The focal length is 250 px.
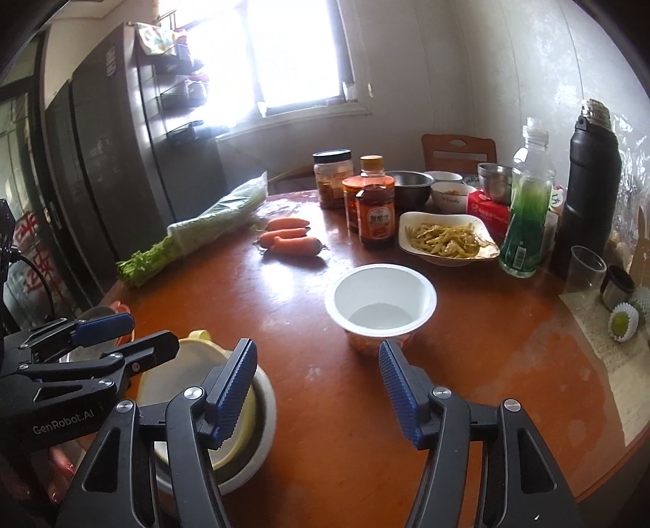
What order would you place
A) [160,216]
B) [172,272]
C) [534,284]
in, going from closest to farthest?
[534,284]
[172,272]
[160,216]

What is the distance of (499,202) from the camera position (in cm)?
35.1

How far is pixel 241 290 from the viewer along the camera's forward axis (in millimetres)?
375

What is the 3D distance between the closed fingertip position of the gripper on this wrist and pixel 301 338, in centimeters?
15.8

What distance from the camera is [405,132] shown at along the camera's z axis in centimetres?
118.3

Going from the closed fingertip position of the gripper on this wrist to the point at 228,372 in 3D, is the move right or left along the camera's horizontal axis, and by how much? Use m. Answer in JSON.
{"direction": "left", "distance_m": 0.038}

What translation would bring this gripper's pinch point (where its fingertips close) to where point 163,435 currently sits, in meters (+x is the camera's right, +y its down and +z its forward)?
(-0.054, 0.017, -0.069)

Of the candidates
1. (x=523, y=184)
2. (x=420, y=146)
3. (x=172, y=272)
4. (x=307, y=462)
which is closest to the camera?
(x=307, y=462)

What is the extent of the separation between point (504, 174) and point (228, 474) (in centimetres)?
53.3

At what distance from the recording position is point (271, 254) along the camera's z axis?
18.00 inches

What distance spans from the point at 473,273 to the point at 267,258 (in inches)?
13.66

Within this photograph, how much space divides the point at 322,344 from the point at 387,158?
4.345 feet

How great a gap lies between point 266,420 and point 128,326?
0.14 meters

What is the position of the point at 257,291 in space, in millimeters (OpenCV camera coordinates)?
(-95, 19, 369)

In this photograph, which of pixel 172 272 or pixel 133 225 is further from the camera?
pixel 133 225

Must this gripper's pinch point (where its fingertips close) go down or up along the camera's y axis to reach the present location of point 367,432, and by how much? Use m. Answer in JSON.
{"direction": "down", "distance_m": 0.093}

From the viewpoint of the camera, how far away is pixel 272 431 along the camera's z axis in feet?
0.50

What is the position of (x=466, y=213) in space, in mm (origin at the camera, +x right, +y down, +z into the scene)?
(298, -133, 442)

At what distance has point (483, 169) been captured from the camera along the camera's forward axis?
0.35m

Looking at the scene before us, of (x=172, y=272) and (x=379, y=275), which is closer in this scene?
(x=379, y=275)

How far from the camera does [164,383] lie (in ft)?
0.60

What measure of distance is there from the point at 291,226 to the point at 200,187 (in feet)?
3.04

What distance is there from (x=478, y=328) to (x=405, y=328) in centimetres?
12.1

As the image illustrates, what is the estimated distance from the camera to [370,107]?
3.685 feet

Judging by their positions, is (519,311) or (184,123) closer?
(519,311)

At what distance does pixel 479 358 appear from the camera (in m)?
0.21

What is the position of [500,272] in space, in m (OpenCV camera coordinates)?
(0.277, -0.008, 0.317)
